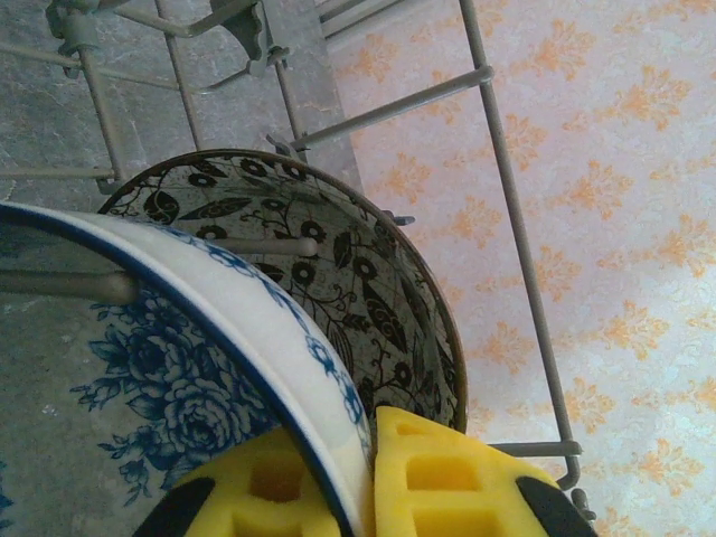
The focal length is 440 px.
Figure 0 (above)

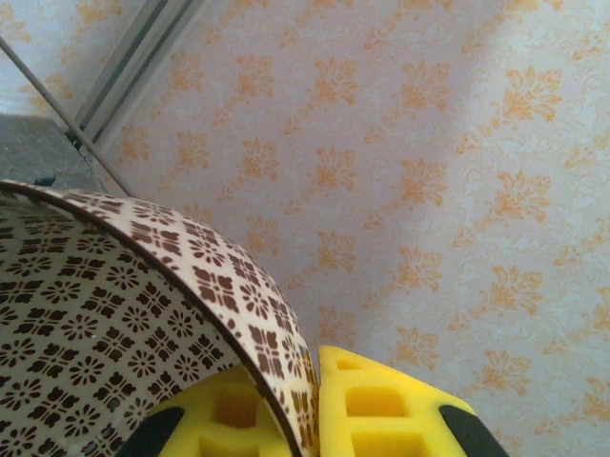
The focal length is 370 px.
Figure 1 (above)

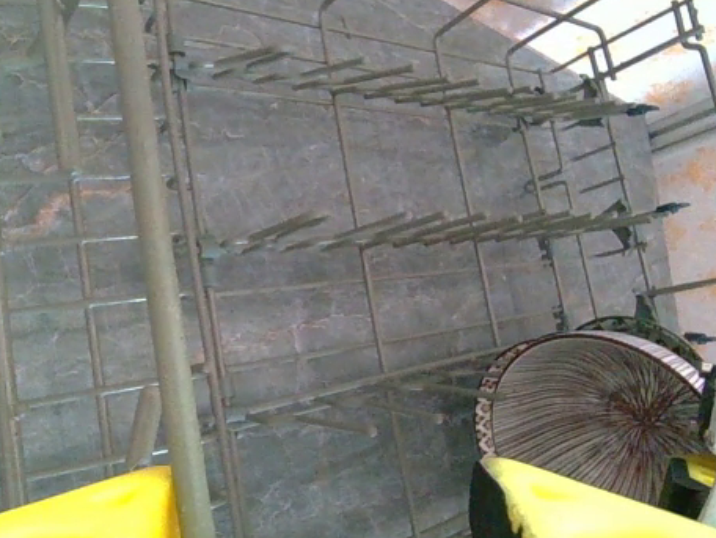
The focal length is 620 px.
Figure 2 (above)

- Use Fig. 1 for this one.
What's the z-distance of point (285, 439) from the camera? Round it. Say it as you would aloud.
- five centimetres
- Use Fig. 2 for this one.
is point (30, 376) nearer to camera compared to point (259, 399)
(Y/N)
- Y
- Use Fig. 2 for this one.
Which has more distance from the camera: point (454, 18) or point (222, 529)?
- point (454, 18)
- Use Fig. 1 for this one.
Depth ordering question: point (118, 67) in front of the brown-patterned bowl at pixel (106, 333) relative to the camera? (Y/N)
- N
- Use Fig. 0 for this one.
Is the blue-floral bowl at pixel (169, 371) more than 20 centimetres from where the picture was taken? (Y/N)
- N
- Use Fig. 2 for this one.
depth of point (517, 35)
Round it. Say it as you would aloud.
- sixty-two centimetres
